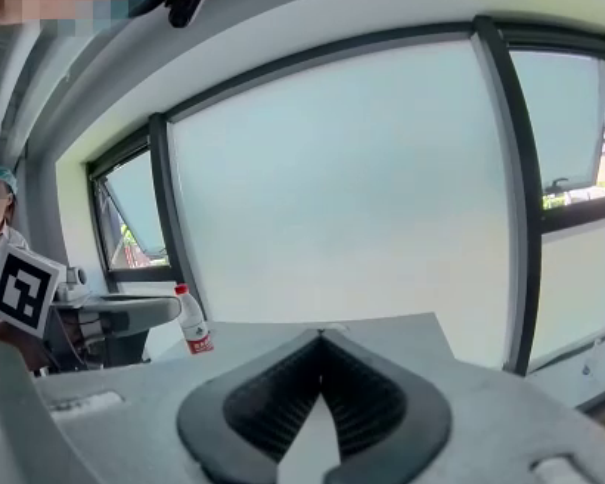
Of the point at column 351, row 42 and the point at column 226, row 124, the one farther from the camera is the point at column 226, row 124.
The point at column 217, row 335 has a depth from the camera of seventy centimetres.
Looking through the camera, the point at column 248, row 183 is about one hundred two centimetres away.
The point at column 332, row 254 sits ninety-eight centimetres from the camera.
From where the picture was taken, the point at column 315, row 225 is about ninety-seven centimetres away.
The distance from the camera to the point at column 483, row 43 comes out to fifty-two centimetres.
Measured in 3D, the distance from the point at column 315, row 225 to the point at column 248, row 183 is thirty-seven centimetres.
